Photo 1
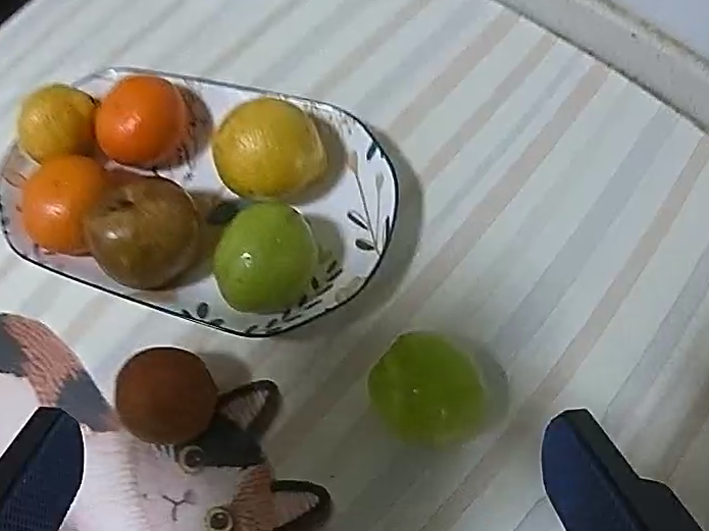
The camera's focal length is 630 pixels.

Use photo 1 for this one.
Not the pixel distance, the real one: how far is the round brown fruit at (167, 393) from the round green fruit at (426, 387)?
About 13.0 cm
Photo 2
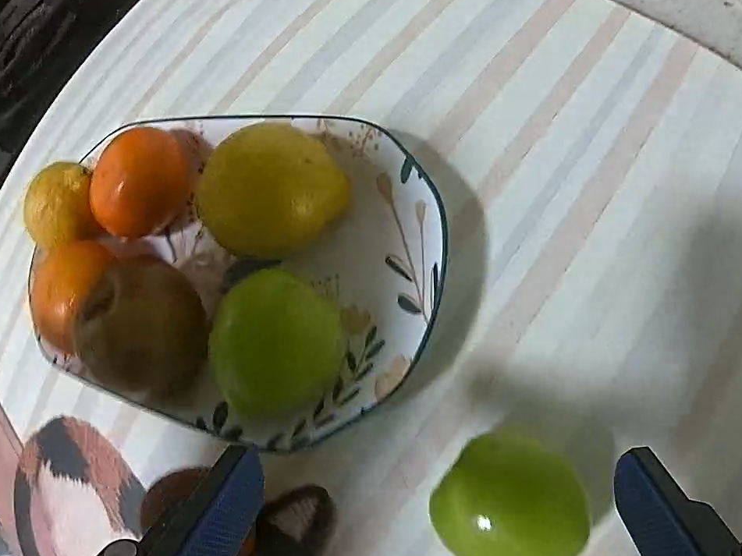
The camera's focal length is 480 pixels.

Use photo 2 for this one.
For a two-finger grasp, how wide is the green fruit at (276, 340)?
About 5.6 cm
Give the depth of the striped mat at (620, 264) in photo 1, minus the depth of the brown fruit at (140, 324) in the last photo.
18.2 cm
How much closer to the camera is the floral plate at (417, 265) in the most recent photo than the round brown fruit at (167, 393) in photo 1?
10.8 cm
